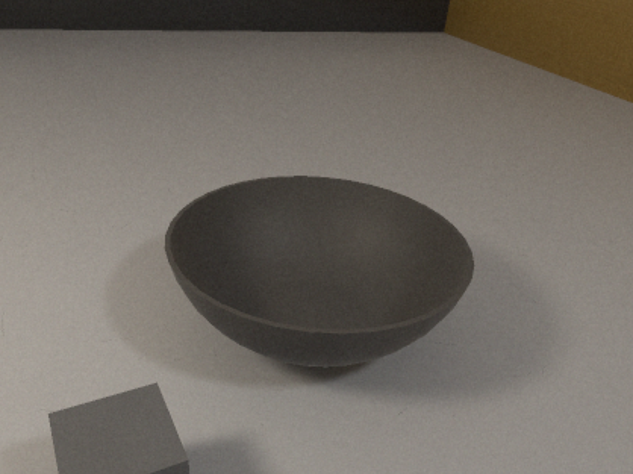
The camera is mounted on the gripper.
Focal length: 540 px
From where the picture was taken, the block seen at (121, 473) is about 18.5 centimeters away.
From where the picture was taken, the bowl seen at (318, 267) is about 38.4 centimeters away.
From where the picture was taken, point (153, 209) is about 45.5 centimeters away.
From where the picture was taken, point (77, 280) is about 35.8 centimeters away.
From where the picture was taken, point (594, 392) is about 30.6 centimeters away.
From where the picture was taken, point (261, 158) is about 57.4 centimeters away.
